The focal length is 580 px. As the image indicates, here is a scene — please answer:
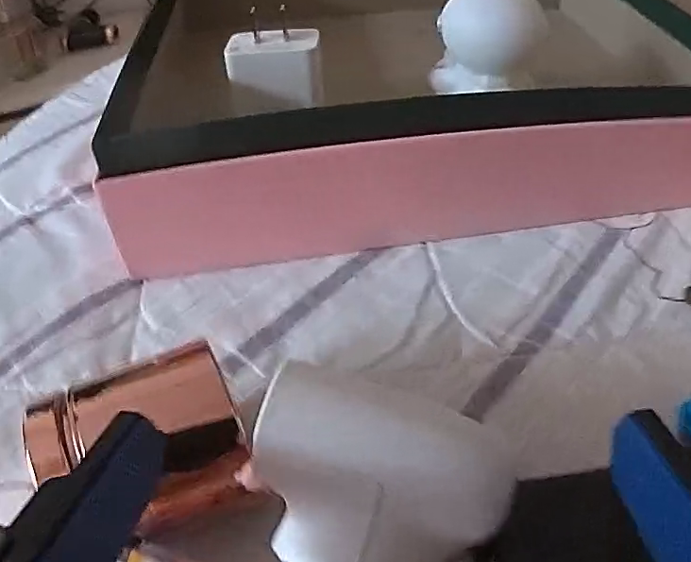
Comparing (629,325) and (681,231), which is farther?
(681,231)

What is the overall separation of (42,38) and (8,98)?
5.99 inches

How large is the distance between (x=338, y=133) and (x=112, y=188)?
0.251 feet

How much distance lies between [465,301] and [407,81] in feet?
0.50

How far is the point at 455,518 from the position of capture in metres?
0.11

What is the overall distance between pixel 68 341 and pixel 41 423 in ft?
0.23

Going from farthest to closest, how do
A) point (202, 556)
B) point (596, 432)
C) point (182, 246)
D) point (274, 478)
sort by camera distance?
point (182, 246) → point (596, 432) → point (202, 556) → point (274, 478)

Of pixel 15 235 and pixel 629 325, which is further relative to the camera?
pixel 15 235

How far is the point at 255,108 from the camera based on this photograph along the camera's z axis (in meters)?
0.24

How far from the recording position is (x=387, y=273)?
0.672 feet

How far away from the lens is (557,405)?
0.16 metres

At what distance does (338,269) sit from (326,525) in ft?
0.37

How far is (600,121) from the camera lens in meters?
0.19

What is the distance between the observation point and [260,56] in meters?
0.22

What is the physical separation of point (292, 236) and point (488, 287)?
0.232ft

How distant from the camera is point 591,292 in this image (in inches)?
7.62

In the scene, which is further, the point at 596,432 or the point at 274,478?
the point at 596,432

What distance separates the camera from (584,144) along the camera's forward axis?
192 millimetres

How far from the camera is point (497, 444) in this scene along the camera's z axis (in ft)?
0.39

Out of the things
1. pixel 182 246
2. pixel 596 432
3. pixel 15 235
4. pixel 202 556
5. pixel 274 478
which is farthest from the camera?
pixel 15 235

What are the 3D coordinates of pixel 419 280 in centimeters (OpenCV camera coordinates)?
(2.6, 0.0, 20.2)

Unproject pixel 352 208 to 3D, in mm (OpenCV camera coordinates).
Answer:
(2, -25, 200)

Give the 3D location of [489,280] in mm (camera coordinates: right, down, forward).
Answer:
(50, 0, 200)
